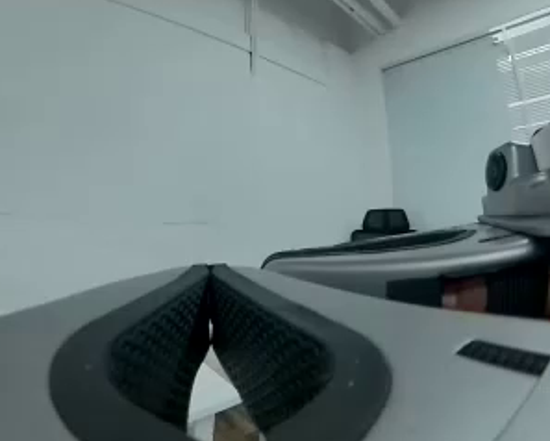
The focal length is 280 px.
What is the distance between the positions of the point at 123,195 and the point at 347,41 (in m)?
2.51

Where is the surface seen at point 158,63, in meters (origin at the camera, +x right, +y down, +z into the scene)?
(-0.559, -0.750, 1.133)

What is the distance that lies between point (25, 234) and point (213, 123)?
1041 mm

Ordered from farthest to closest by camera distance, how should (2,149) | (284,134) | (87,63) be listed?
(284,134)
(87,63)
(2,149)

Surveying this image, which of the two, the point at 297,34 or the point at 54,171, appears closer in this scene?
the point at 54,171

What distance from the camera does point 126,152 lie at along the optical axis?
1.09 m

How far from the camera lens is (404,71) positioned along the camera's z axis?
2.12 metres

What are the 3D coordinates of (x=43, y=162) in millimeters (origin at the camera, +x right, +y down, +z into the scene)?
(-893, -172, 847)

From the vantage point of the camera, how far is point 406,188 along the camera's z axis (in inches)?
88.35

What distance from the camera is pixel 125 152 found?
3.551 ft

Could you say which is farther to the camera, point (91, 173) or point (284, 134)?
point (284, 134)

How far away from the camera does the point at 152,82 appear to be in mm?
1126

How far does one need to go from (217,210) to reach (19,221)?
921 millimetres

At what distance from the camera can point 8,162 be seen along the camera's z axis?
751 mm

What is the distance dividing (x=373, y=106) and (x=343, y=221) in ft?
3.40

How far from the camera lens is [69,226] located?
0.96 metres

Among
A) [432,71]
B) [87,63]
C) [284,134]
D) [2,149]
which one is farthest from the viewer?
[432,71]

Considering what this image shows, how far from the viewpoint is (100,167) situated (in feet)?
3.34

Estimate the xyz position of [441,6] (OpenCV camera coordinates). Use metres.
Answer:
(1.505, -1.598, 1.797)

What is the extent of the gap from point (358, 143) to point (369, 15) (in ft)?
3.60

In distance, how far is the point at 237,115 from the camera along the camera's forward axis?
4.950 feet

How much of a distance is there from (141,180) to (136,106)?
1.147 ft

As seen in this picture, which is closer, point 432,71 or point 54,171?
point 54,171
